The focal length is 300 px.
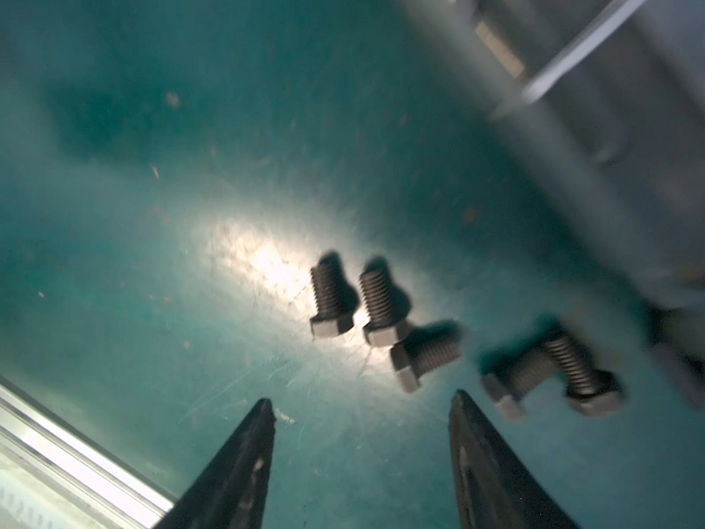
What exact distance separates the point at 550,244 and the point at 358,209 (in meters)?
0.09

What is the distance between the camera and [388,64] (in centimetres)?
12.9

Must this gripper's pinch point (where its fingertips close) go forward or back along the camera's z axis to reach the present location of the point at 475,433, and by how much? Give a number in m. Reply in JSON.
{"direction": "back", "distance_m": 0.018}

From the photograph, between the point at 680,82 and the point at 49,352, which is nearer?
the point at 680,82

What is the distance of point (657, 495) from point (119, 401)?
1.095ft

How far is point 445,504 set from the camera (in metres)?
0.18

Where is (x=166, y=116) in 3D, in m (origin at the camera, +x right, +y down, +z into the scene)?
(-0.099, -0.074, 0.154)

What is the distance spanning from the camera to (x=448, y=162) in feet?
0.44

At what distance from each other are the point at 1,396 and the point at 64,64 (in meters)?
0.26

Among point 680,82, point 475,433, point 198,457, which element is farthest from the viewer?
point 198,457

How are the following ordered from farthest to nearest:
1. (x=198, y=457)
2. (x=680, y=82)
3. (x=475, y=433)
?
(x=198, y=457) → (x=680, y=82) → (x=475, y=433)

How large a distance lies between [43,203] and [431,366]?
9.91 inches

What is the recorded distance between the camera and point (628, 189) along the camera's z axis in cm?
12.5

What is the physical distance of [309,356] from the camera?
17.6cm

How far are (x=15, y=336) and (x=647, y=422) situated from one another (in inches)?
15.99

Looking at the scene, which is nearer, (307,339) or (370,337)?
(370,337)

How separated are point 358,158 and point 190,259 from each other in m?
0.11

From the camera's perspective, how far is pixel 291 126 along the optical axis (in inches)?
5.65

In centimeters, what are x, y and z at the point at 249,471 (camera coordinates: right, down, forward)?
(-2.7, 5.0, 7.8)

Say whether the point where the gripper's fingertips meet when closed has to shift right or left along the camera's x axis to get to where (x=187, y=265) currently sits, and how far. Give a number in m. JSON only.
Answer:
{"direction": "left", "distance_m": 0.097}

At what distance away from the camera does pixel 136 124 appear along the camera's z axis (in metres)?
0.16

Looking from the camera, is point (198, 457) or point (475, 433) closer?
point (475, 433)

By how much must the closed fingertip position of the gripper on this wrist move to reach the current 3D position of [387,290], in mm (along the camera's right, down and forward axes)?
(18, -36, 50)

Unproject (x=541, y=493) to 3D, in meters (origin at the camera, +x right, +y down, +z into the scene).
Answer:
(0.040, 0.045, 0.064)

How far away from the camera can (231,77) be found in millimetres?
143

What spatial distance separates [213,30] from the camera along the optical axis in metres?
0.14

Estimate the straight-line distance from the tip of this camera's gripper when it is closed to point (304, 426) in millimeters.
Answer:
109
